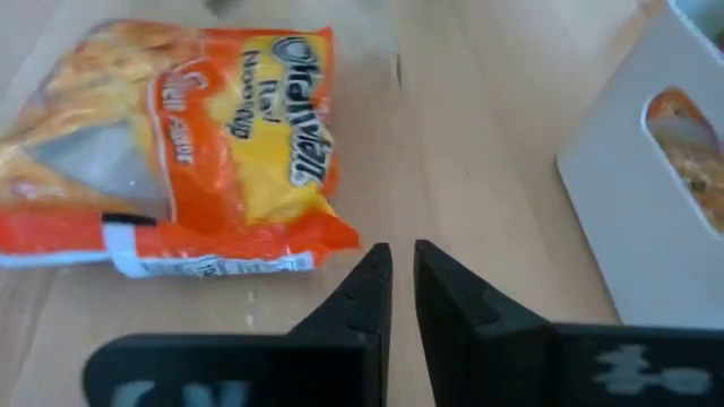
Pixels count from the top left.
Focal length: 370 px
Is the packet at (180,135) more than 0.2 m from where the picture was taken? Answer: No.
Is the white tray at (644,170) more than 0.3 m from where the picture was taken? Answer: No.
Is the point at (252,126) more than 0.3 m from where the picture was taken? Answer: No.
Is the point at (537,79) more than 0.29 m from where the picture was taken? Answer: No.
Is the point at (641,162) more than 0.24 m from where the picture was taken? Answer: No.
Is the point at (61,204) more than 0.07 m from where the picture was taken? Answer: Yes.
